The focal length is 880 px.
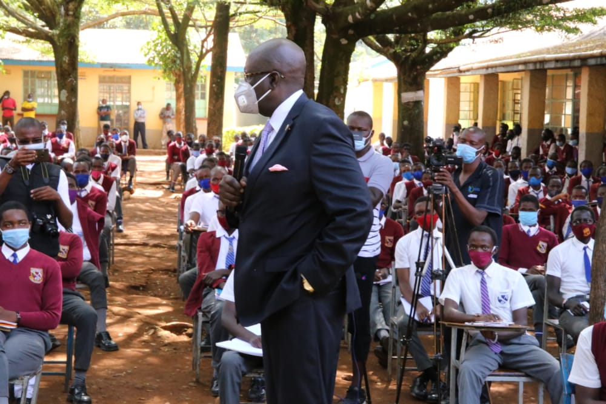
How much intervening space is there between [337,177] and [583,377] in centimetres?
216

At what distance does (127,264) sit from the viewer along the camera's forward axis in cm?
1273

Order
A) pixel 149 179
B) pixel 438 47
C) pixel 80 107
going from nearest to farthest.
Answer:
1. pixel 438 47
2. pixel 149 179
3. pixel 80 107

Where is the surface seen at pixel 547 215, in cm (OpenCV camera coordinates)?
(304, 17, 1091)

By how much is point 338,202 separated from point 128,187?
1815 centimetres

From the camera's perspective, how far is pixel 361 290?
6.08 metres

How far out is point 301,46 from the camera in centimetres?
1156

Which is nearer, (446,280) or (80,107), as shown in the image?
(446,280)

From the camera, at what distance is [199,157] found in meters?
18.4

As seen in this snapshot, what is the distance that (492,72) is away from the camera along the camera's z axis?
71.6 ft

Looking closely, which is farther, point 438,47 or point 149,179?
point 149,179

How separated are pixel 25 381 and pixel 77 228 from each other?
3139mm

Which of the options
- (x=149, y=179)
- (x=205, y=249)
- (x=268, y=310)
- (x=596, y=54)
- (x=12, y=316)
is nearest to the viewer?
(x=268, y=310)

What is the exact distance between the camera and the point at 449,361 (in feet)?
21.1

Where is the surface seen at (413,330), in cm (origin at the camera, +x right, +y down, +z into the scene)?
(90, 105, 713)

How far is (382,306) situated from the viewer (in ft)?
27.3

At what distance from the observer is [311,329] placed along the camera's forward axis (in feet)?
10.8

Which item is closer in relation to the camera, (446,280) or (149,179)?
(446,280)

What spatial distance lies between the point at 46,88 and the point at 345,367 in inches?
1263

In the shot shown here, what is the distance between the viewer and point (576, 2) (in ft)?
75.0

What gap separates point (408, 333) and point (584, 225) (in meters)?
2.20

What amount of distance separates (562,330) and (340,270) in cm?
459

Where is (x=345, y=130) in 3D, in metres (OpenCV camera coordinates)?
(0.16, -0.28, 3.40)
